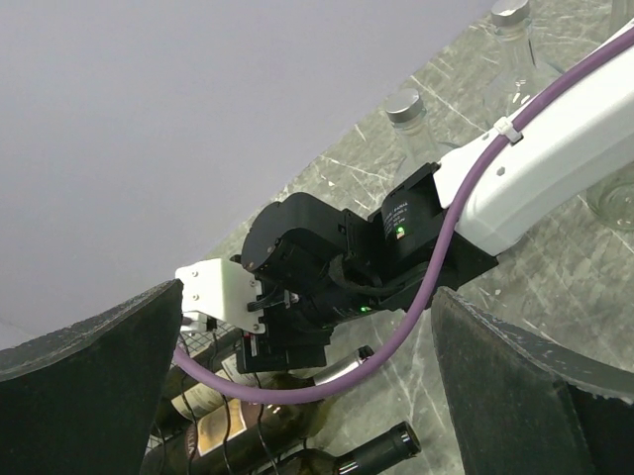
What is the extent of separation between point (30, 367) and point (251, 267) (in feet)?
0.74

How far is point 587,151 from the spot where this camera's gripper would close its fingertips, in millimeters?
180

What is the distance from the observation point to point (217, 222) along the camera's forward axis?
0.79 metres

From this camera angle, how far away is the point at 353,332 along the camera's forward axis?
54.5 cm

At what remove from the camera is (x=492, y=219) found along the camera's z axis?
0.856 ft

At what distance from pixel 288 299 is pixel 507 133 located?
0.19 metres

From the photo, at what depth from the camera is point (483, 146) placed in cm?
26.5

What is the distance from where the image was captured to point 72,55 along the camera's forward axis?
1.890 ft

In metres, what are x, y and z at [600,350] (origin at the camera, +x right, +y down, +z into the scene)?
(0.272, 0.109, 0.400)

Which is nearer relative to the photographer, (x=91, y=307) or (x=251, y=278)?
(x=251, y=278)

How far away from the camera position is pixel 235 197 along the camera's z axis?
782mm

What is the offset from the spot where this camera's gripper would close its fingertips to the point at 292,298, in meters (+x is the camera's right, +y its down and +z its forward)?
(-0.015, 0.028, 0.179)

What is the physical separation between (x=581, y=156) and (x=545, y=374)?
7.82 inches

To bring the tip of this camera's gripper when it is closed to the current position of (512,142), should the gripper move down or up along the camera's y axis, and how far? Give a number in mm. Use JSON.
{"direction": "up", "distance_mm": 74}

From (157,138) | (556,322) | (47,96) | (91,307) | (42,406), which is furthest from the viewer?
(91,307)

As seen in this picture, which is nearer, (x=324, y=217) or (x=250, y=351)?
(x=324, y=217)

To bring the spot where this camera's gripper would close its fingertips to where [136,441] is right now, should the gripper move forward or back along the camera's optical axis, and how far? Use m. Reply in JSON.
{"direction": "back", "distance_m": 0.036}

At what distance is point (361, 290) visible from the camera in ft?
0.96

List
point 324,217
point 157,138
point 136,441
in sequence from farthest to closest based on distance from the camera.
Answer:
point 157,138
point 324,217
point 136,441

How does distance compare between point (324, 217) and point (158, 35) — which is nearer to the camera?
point (324, 217)

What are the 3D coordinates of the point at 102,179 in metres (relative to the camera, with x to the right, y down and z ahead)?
(-0.332, -0.090, 0.665)

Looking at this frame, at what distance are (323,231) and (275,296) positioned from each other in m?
0.08

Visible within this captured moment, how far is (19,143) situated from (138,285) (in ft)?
0.98

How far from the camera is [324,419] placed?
0.49 m

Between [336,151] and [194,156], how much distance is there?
25.7 centimetres

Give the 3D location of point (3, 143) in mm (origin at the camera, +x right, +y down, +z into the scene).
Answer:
(-427, -127, 584)

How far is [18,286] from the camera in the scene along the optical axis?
0.68 metres
